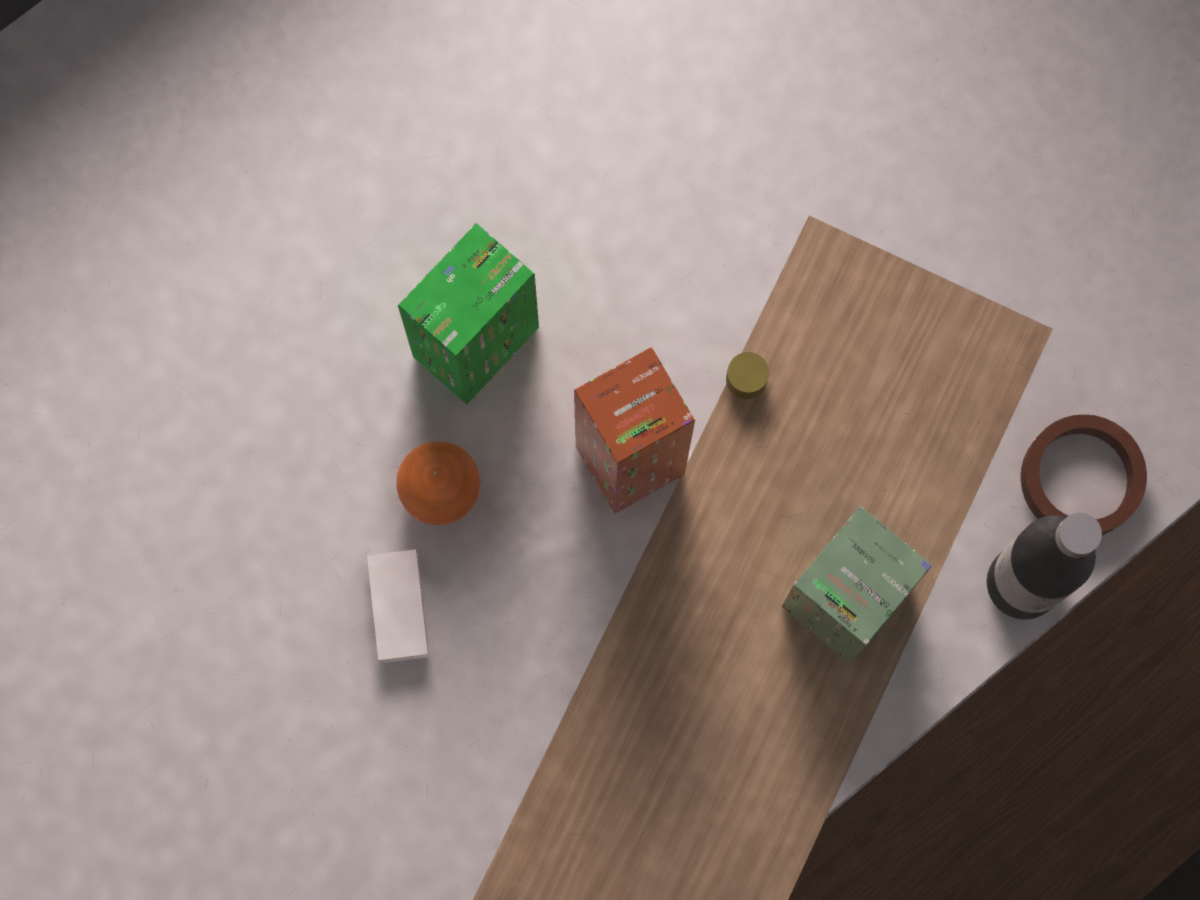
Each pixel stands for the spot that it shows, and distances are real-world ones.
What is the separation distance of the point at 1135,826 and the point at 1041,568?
1140mm

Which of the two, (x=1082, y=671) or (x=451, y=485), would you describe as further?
(x=1082, y=671)

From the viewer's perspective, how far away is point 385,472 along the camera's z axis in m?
1.95

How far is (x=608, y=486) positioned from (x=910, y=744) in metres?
0.32

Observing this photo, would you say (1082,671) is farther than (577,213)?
Yes

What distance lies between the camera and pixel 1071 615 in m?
2.86

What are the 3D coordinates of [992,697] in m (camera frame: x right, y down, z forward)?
(0.467, 0.294, 2.842)

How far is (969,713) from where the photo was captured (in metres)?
2.84

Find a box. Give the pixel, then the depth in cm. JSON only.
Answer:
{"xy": [855, 584], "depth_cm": 181.5}

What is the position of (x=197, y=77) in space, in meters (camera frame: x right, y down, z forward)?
(-0.340, -0.315, 2.020)

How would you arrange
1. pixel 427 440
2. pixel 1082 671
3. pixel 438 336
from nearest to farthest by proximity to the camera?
pixel 438 336
pixel 427 440
pixel 1082 671

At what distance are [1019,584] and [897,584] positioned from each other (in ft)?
0.31

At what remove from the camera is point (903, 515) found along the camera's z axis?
1943mm

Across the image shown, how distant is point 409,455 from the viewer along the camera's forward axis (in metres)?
1.91

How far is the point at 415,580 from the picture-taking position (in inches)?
75.18

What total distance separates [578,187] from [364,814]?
54.6cm

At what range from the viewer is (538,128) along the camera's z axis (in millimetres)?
2011

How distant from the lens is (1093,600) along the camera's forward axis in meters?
2.87
